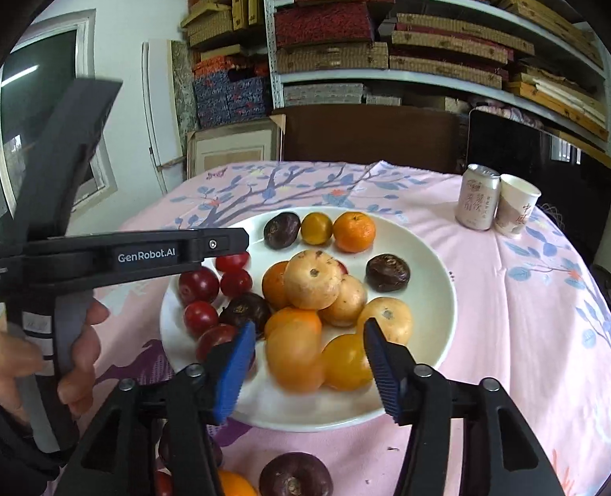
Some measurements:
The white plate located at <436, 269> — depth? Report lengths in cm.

about 20.0 centimeters

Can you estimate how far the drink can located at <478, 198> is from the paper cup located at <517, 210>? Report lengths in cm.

about 6.8 centimeters

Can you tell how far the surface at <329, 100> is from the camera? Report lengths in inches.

about 40.9 inches

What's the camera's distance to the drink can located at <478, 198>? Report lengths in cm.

about 28.3 centimeters

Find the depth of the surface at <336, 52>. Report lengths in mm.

about 840 millimeters

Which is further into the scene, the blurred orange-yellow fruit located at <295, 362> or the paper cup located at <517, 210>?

the paper cup

